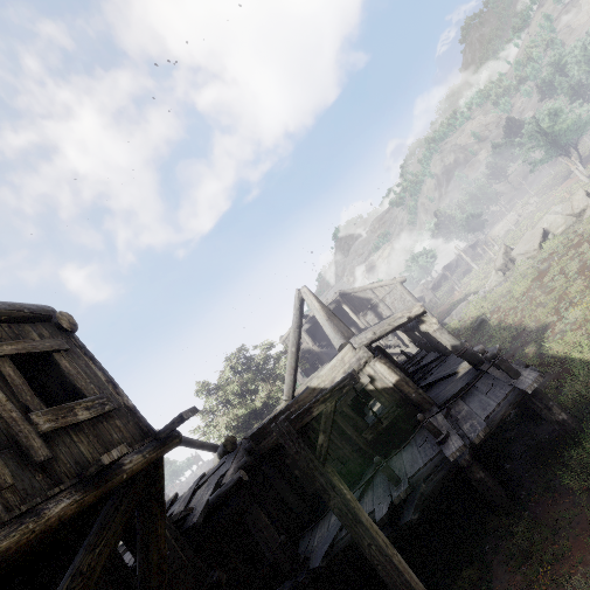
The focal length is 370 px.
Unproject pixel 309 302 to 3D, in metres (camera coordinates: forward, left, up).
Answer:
(14.93, -0.62, -0.27)

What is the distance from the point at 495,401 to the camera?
8.50m

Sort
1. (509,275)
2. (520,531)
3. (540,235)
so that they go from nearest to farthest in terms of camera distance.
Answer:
(520,531) < (540,235) < (509,275)

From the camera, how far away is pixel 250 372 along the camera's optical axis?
29.4 meters

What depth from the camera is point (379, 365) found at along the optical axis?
36.6 feet

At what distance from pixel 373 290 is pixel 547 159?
34828 mm

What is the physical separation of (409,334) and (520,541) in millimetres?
12888

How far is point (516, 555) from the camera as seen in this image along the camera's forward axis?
270 inches

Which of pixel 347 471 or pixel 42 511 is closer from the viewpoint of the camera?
pixel 42 511

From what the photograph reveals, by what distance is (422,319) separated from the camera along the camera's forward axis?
11342mm

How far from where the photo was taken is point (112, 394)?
631cm

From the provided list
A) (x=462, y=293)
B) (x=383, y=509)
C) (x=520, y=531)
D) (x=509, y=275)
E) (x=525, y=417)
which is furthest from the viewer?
(x=462, y=293)

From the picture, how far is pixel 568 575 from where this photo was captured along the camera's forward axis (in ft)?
18.5

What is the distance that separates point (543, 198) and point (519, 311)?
50738mm

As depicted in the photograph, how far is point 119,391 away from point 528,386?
7.97 meters

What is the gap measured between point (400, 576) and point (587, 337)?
401 inches

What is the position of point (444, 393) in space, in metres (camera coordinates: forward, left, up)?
(11.60, -4.76, -3.09)

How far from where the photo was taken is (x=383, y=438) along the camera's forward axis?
11049 millimetres

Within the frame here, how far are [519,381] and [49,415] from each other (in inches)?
346

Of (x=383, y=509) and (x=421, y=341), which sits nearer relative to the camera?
(x=383, y=509)

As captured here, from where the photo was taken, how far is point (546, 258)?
18543 mm

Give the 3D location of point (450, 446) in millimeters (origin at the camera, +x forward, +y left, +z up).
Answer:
(8250, -3511, -3399)

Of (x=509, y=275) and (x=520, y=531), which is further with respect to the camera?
(x=509, y=275)
